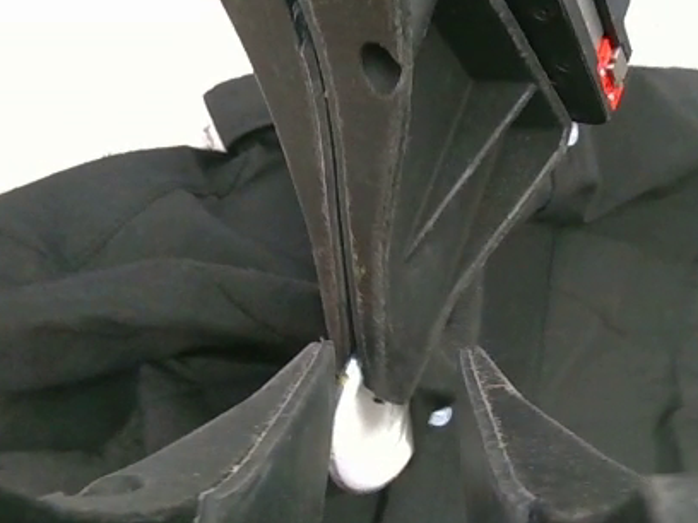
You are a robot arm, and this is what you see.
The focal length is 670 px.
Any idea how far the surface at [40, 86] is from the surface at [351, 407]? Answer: 0.259 meters.
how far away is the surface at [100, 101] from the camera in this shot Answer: 0.338 meters.
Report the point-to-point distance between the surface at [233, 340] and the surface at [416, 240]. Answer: 0.077 meters.
